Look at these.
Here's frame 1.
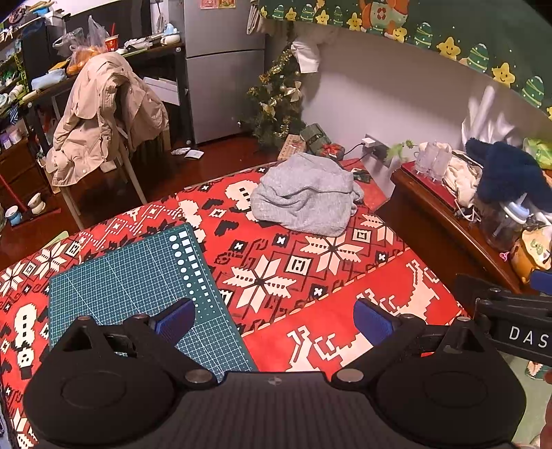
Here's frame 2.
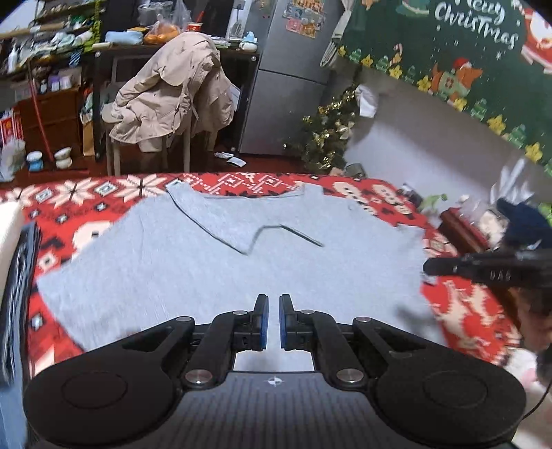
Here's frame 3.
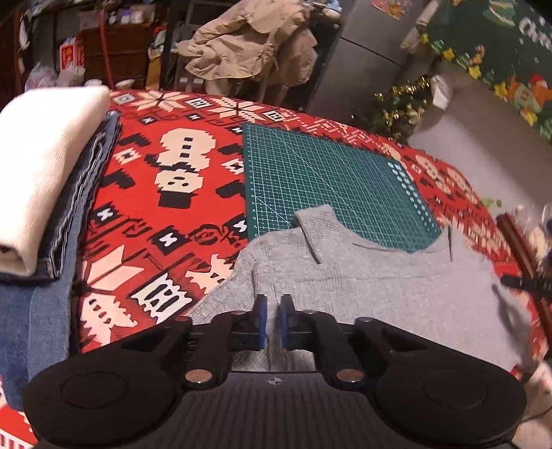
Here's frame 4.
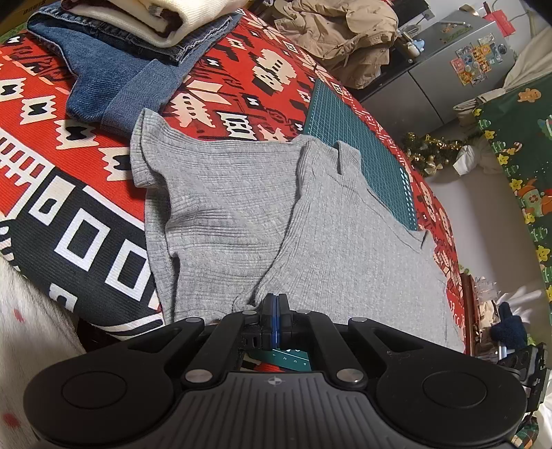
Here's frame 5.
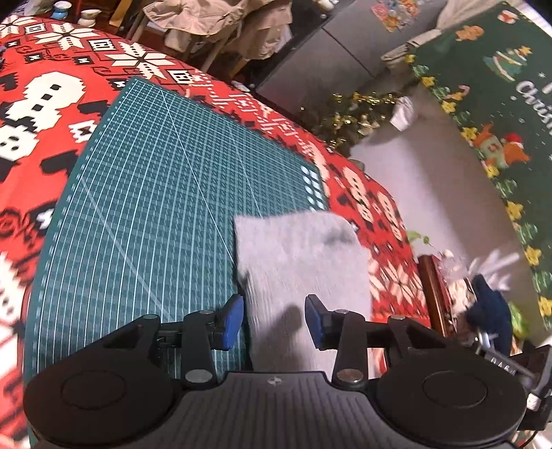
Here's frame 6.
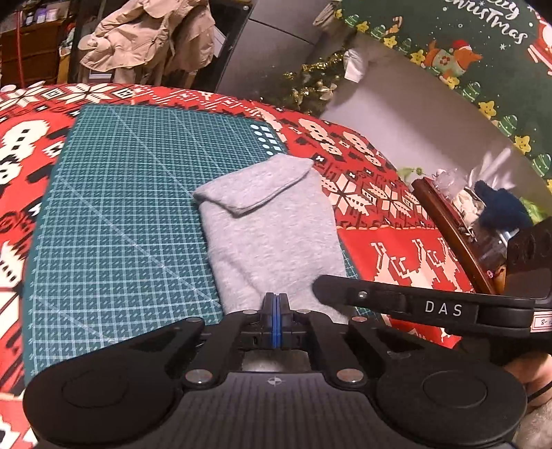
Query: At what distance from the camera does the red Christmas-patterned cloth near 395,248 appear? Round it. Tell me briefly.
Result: It's 33 cm away.
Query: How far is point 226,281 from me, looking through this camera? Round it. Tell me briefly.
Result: Roughly 16 cm from the viewpoint.
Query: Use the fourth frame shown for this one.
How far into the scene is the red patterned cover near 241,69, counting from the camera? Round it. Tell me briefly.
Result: It's roughly 25 cm from the lens.
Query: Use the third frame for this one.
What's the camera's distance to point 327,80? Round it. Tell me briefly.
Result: Roughly 134 cm from the viewpoint.
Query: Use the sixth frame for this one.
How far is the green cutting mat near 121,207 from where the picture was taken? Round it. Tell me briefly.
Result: The camera is 18 cm from the green cutting mat near 121,207.
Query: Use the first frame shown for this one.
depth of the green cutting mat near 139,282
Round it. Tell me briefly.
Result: Maybe 34 cm.
